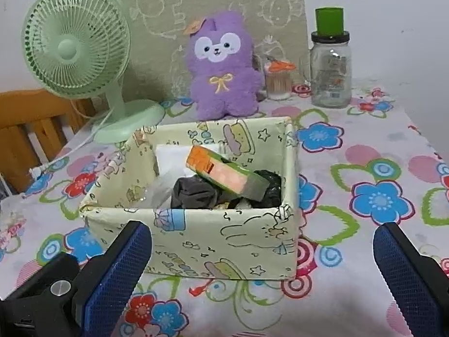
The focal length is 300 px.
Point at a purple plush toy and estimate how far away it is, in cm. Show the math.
Pixel: (219, 58)
Endpoints: (188, 69), (251, 61)
Span in pixels = sqrt((251 - 188)**2 + (69 - 61)**2) = 64 px
Real span ~ 12.8 cm
Depth = focal length * real span / span in pixels = 300 * 12.8 / 64 = 60.0 cm
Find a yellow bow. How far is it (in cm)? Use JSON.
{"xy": [219, 82], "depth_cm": 55.2}
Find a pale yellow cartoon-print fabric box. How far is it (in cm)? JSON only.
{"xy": [195, 243], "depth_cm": 23.8}
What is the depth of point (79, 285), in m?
0.070
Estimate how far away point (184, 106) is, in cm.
65.6
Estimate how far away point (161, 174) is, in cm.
35.1
